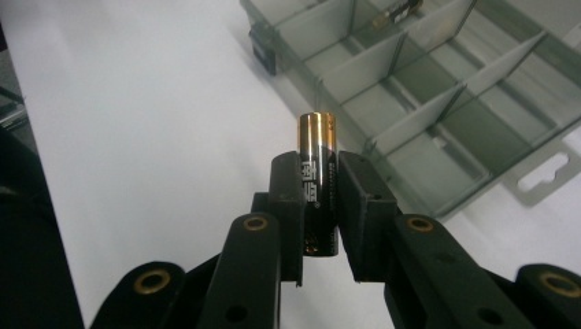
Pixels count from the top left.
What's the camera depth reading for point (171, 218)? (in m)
0.190 m
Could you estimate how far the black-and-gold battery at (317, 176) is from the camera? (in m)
0.098 m
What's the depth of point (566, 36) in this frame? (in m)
0.218 m
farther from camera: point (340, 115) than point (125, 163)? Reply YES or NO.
NO
